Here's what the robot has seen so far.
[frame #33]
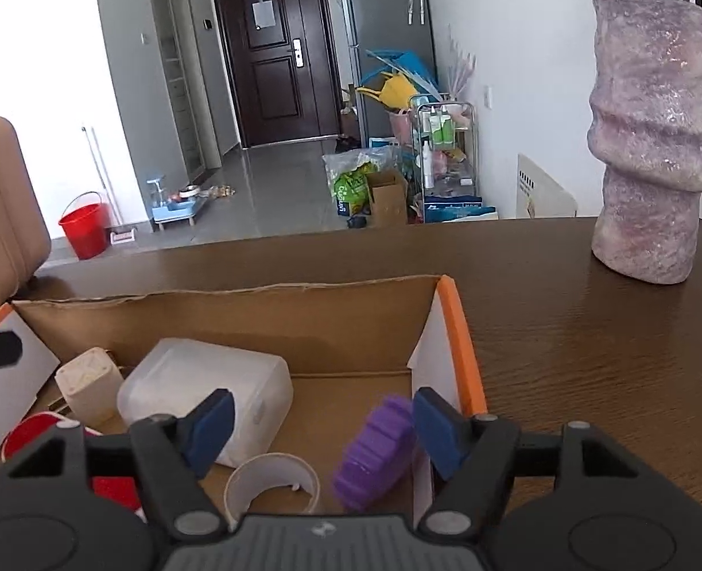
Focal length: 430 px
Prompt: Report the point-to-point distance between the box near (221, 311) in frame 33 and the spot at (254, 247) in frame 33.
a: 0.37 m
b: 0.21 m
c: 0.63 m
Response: b

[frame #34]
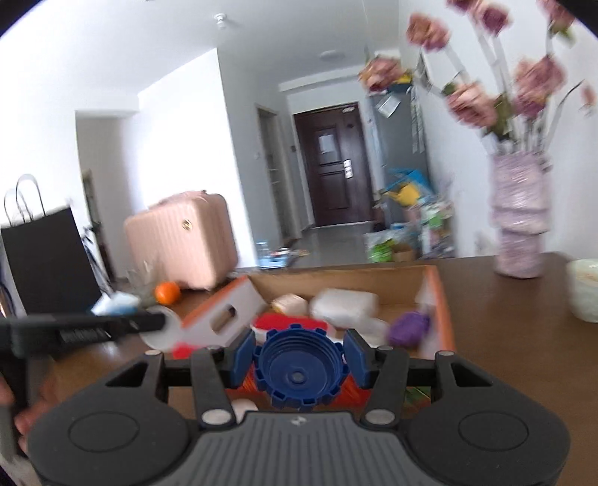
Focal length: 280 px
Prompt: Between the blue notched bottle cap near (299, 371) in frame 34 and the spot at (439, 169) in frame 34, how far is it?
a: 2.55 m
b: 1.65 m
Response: a

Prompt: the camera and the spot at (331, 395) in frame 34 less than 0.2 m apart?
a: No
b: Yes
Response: b

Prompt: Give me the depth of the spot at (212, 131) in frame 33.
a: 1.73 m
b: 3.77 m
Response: b

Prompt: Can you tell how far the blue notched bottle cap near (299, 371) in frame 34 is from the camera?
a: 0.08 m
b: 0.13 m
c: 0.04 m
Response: b

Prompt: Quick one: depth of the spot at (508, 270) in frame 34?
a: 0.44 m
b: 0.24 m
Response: a

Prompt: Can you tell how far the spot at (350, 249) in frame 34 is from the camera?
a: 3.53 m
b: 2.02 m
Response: a

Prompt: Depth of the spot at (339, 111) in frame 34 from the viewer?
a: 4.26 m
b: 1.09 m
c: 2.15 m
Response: a

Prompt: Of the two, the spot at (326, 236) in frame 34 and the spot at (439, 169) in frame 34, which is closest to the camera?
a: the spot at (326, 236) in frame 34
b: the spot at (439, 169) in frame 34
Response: b

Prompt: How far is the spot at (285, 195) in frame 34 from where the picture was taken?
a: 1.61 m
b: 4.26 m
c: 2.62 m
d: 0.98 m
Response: b

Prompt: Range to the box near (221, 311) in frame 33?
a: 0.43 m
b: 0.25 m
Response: b

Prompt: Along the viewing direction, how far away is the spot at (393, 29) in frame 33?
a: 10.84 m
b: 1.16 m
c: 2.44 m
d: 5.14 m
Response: c

